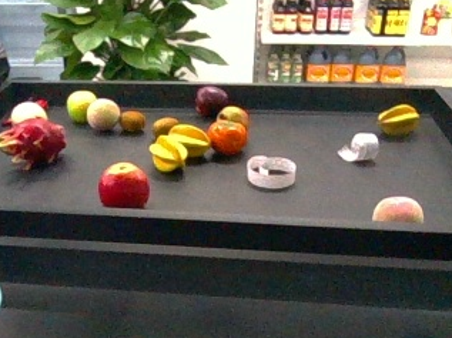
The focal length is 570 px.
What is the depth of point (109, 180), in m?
1.04
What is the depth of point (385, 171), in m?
1.20
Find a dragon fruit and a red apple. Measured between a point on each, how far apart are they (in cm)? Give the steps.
Dragon fruit: pixel (34, 141), depth ~ 120.3 cm
Red apple: pixel (123, 181), depth ~ 103.2 cm
Difference in the image plane ~ 22.5 cm
Depth difference = 120.3 - 103.2 = 17.1 cm
Total distance = sqrt(difference in the image plane**2 + depth difference**2) = sqrt(22.5**2 + 17.1**2) = 28.3 cm
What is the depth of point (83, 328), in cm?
77.9
